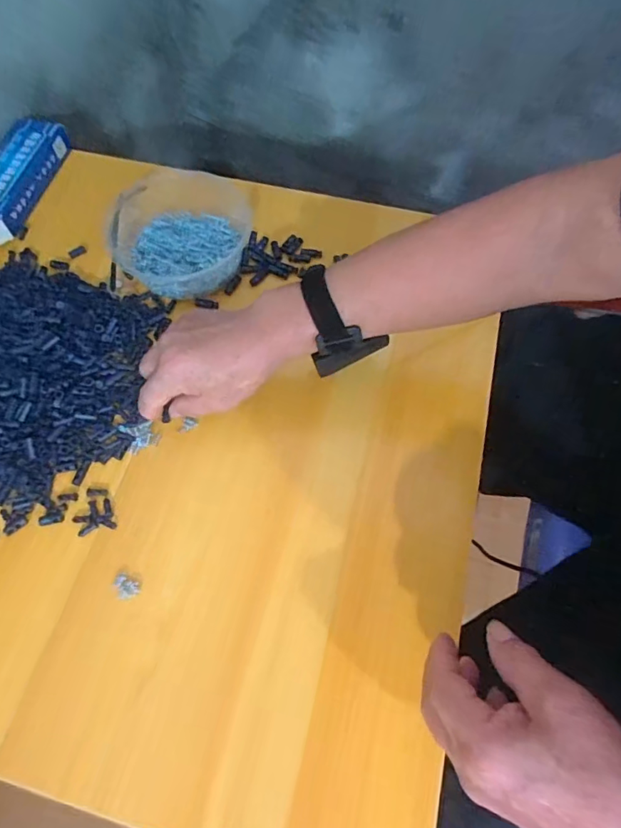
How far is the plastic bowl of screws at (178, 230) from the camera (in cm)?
51.3
